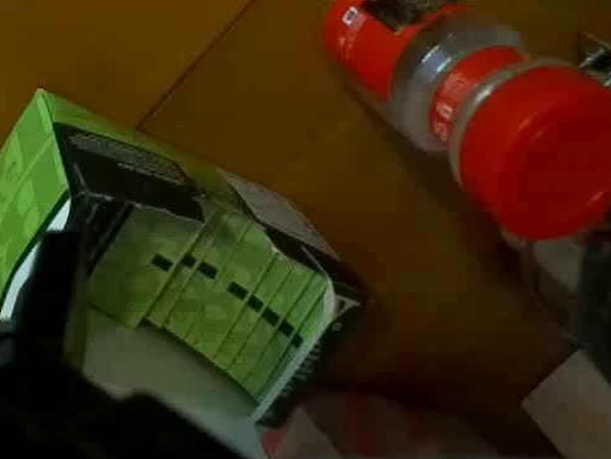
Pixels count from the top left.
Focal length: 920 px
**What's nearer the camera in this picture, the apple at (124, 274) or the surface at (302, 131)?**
I can't tell, because I don't see any apple.

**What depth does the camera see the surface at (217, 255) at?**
Around 14.9 inches.

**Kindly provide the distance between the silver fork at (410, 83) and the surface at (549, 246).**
I can't find the silver fork in this picture.

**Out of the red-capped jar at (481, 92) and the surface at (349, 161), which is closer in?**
The red-capped jar at (481, 92).

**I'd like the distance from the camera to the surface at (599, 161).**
Around 11.6 inches.

